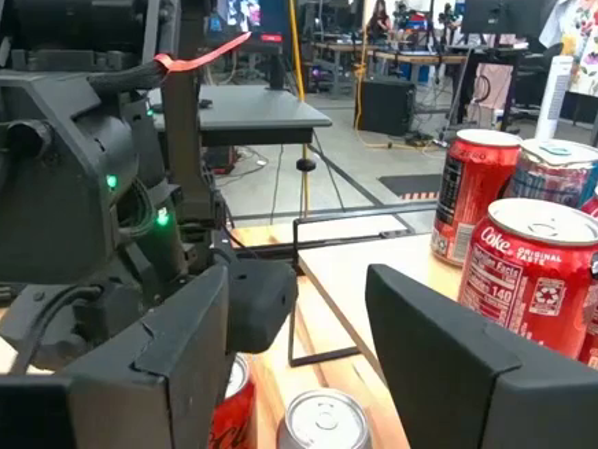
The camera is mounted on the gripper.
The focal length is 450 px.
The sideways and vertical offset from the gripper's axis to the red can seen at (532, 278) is 125 millimeters right and 56 millimeters down.
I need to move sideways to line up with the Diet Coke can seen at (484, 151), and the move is 179 millimeters right.
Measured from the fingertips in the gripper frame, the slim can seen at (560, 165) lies 195 millimeters right, 26 millimeters down and 198 millimeters forward.
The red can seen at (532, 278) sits 168 millimeters from the gripper's fingertips.
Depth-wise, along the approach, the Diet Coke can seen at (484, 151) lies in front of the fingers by 271 millimeters.
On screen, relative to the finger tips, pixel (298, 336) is lower.
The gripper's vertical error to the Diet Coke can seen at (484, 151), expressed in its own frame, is 35 millimeters down.
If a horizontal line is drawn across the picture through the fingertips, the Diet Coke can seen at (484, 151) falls above it.
